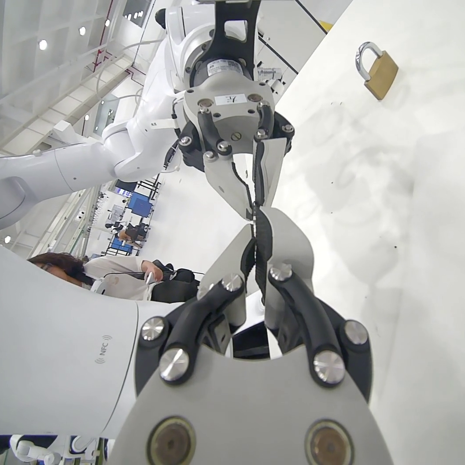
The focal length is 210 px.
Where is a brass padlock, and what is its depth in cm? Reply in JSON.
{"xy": [378, 68], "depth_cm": 24.2}
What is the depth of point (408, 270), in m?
0.173
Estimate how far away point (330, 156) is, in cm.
30.4
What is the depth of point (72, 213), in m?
4.542
